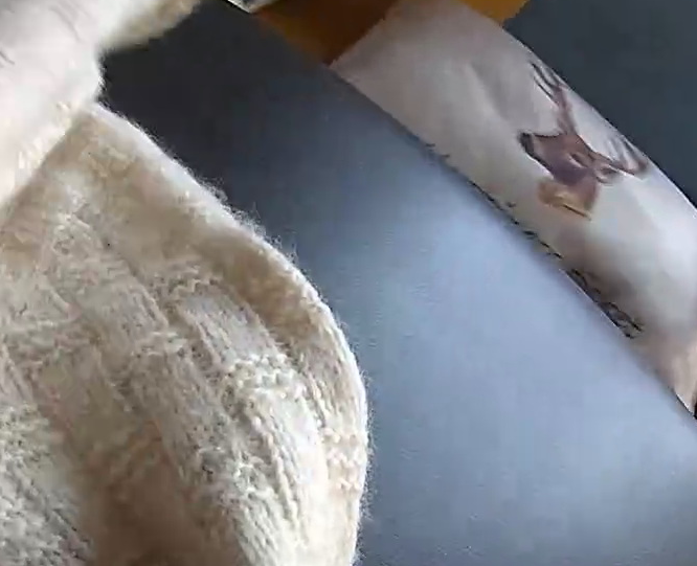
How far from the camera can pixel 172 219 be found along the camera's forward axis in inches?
6.36

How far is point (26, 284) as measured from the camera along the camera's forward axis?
0.461 ft

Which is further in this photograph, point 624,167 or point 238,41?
point 624,167

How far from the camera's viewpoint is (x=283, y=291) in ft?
0.504

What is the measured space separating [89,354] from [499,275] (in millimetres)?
194

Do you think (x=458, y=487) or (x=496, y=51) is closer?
(x=458, y=487)

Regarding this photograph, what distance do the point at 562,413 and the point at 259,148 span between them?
6.38 inches

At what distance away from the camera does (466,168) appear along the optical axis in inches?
24.01

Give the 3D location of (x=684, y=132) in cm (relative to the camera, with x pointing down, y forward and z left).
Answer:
(-22.5, 75.6, -43.8)

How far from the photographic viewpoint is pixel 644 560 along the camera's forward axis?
240 millimetres

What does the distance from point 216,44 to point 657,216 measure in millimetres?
538

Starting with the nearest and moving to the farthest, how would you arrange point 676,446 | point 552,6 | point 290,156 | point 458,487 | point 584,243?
point 458,487
point 290,156
point 676,446
point 584,243
point 552,6

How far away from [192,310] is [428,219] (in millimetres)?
150

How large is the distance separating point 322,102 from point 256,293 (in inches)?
6.13

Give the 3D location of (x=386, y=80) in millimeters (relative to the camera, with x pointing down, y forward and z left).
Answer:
(-202, 612, -40)

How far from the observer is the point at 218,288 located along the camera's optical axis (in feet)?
0.493

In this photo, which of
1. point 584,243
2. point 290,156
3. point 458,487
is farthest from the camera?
point 584,243

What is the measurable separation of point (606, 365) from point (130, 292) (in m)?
0.242

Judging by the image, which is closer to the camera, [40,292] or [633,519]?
[40,292]

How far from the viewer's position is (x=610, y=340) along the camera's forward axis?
319 mm

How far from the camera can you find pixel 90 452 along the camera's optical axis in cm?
12.0

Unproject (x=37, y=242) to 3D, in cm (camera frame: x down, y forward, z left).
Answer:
(-1.4, 14.8, 7.6)

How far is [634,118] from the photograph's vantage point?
0.770 metres
